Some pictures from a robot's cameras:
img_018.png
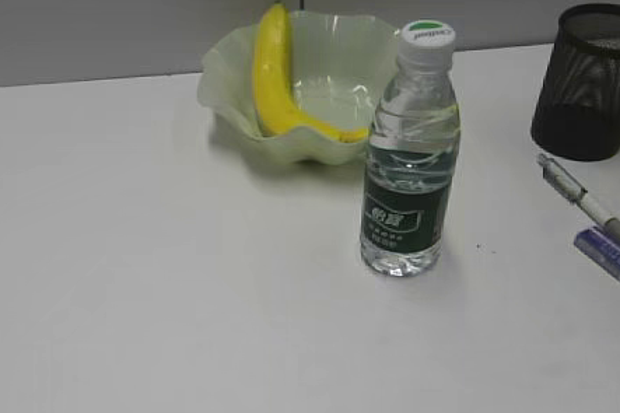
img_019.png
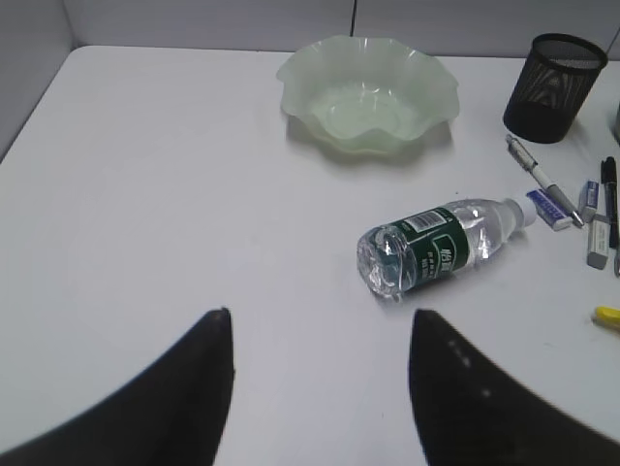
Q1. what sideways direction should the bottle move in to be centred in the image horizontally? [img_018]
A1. left

